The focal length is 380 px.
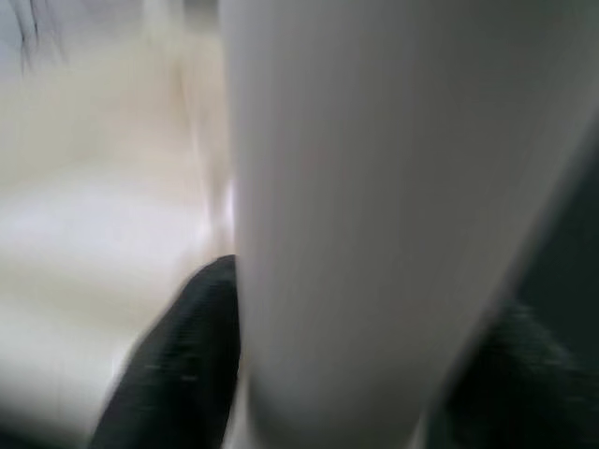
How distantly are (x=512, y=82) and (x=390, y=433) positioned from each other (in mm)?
57

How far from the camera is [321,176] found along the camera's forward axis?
4.9cm

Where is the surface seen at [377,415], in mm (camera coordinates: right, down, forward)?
(12, 31, 60)

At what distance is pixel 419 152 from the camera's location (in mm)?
46

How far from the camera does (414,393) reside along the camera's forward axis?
0.195 feet

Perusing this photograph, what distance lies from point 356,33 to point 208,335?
0.051m

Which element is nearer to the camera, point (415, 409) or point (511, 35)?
point (511, 35)

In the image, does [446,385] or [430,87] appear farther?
[446,385]

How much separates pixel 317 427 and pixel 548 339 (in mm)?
41

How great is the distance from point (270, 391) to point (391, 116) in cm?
4.7

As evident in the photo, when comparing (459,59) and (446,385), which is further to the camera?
(446,385)

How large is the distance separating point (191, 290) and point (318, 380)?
0.030 m

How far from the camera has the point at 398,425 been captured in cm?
6.3

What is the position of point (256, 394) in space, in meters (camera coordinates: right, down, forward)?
(-0.008, 0.030, 0.066)

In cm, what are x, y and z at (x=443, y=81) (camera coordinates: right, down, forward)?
(1.6, -1.6, 4.2)

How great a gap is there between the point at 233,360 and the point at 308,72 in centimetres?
5.2

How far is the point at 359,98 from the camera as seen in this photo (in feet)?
0.144

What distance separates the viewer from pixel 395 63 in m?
0.041

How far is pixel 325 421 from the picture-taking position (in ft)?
0.199

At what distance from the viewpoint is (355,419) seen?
0.060m

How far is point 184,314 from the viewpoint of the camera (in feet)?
0.217
